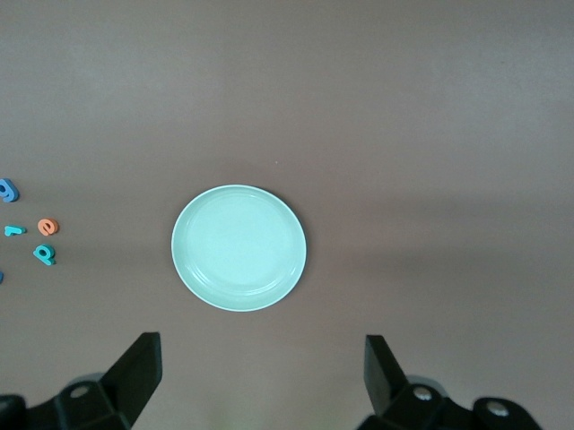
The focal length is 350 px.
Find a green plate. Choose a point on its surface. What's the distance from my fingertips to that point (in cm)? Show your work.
Where the fingertips would meet: pixel (266, 342), depth: about 16.4 cm
Green plate: pixel (239, 260), depth: about 53.6 cm
Ahead = object depth - fingertip depth = 53.6 - 16.4 = 37.2 cm
Right of the fingertips: about -6.7 cm
Down from the fingertips: about 0.8 cm
Distance = sqrt(ahead^2 + right^2 + down^2) = sqrt(37.2^2 + (-6.7)^2 + 0.8^2) = 37.8 cm
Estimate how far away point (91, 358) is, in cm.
59.7
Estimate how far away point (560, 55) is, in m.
0.455
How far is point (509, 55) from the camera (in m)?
0.457
